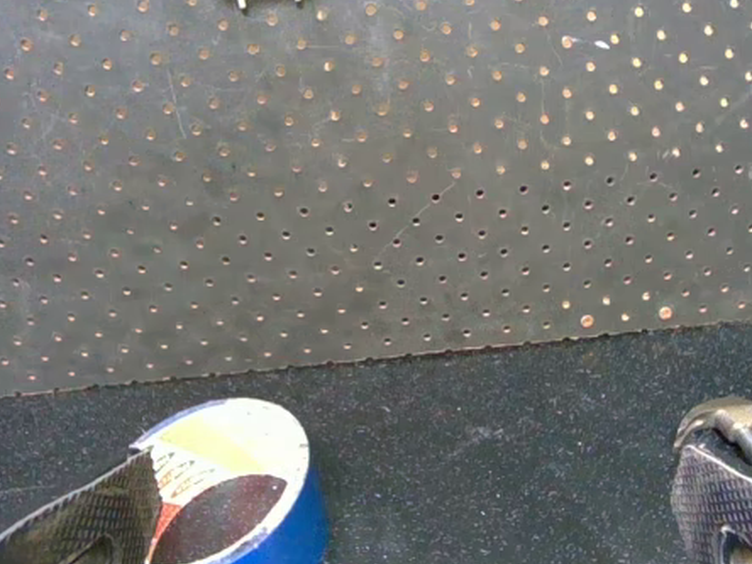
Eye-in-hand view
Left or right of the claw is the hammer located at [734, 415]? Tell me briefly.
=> Confirmed: right.
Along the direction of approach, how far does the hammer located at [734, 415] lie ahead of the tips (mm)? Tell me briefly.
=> Roughly 141 mm.
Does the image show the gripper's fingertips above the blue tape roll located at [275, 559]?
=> Yes.
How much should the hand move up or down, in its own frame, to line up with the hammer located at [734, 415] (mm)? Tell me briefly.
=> Move 113 mm down.
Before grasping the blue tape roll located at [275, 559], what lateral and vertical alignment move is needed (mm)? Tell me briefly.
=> Move 54 mm to the left and 114 mm down.
